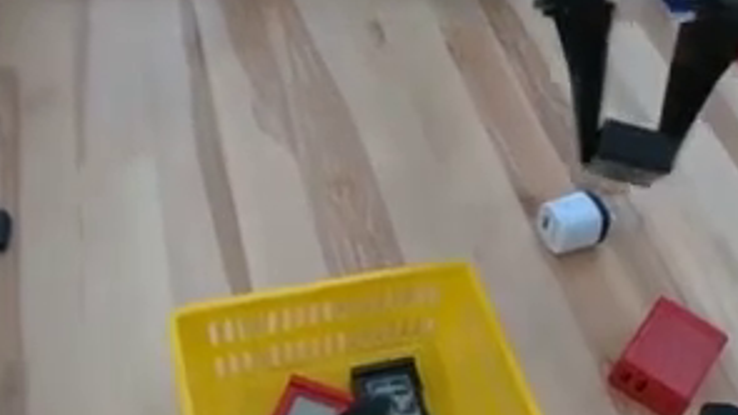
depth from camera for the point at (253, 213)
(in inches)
20.1
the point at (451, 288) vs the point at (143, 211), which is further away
point at (143, 211)
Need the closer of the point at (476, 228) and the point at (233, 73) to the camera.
point at (476, 228)
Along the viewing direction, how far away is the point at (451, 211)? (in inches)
20.5
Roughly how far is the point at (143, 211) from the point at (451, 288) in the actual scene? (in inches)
7.8
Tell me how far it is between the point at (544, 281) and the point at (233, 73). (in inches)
10.5
